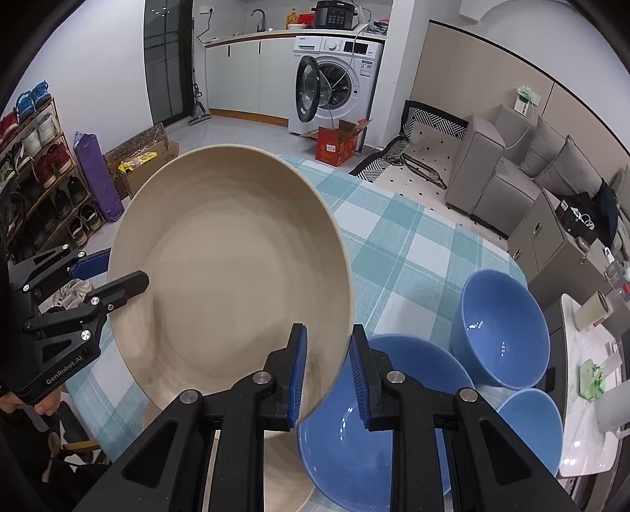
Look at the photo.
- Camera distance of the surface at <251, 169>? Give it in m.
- Around 0.135 metres.
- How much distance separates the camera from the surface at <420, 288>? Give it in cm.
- Around 35.5 centimetres.
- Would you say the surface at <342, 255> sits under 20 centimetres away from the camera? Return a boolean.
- True
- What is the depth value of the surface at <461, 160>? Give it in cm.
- Around 111.2 centimetres.
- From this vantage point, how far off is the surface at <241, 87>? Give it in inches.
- Around 64.4 inches.
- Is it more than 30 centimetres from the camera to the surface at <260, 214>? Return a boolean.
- False
